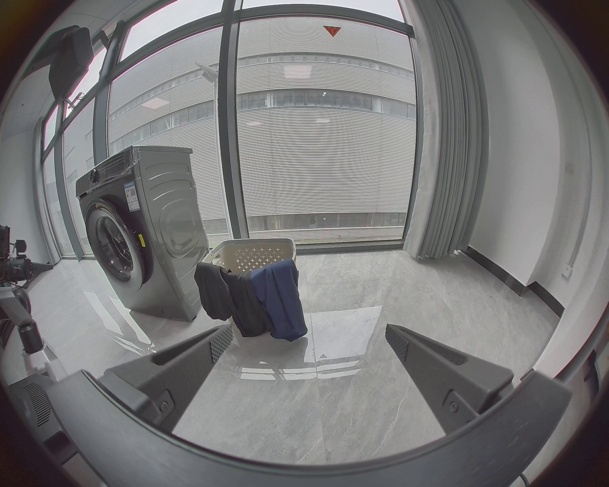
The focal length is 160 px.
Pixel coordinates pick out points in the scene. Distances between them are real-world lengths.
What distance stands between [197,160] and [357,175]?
1.22 meters

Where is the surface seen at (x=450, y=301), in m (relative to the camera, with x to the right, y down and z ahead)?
(0.872, 0.349, 0.752)

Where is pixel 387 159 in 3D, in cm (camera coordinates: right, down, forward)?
(65.9, -66.1, 114.2)

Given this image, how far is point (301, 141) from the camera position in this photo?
106.3cm

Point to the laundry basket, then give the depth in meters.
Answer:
(254, 254), 0.809 meters

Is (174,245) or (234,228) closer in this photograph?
(174,245)

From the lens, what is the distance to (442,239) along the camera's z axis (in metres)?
1.08

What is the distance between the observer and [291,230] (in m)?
1.35

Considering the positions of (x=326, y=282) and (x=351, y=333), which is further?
(x=326, y=282)

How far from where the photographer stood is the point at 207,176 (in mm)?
1082

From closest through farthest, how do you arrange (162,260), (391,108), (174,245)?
(162,260), (174,245), (391,108)

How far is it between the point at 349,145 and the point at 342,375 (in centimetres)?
135.8

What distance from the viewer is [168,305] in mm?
635

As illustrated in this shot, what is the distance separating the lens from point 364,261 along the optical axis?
1.22 metres

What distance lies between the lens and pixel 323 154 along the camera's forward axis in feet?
3.64

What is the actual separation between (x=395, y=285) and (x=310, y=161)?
1.02 m

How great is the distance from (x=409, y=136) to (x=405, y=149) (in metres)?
0.12

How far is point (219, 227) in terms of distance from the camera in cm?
126.6
